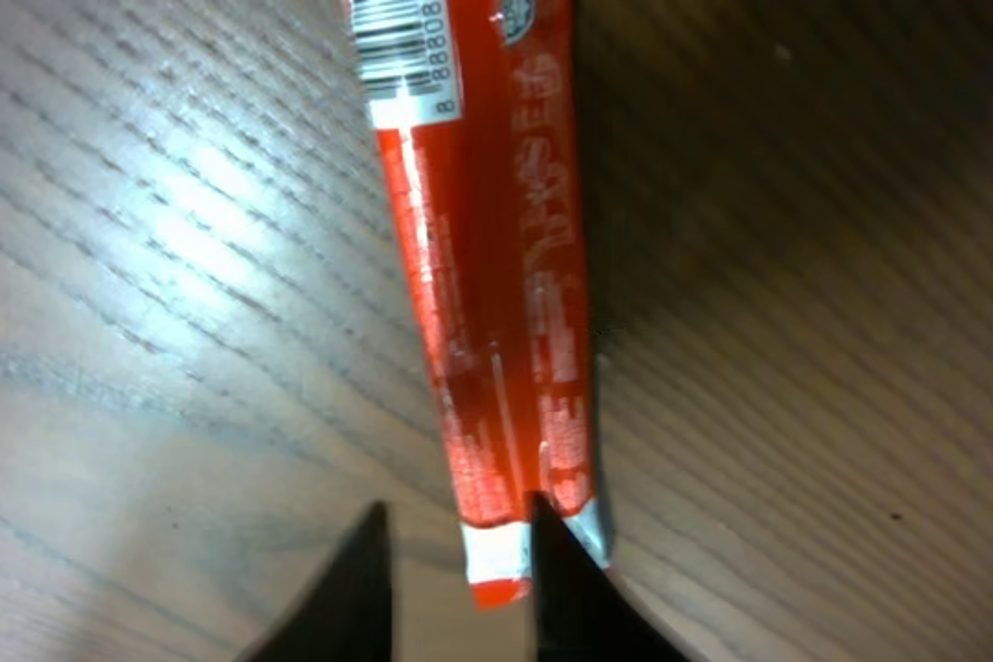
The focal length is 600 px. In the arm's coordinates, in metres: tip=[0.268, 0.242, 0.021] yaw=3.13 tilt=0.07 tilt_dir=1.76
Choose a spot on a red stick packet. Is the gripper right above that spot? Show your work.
Red stick packet: pixel (464, 57)
Where the gripper would land: (443, 469)
Error right in the image ≈ 0.002 m
Error up in the image ≈ 0.070 m
Image right, in the arm's axes = (cos(yaw), sin(yaw)) = (cos(3.13), sin(3.13)) = (-1.000, 0.012)
Image up, in the arm's axes = (-sin(yaw), cos(yaw)) = (-0.012, -1.000)
Move = error right · image right + error up · image up = 0.002 · (-1.000, 0.012) + 0.070 · (-0.012, -1.000) = (-0.003, -0.070) m
Target = tip + move = (0.268, 0.242) + (-0.003, -0.070) = (0.265, 0.172) m
Length of the move = √((-0.003)² + (-0.070)²) = 0.070 m
Lined up (within 0.02 m)? 0.070 ≥ 0.02, so no
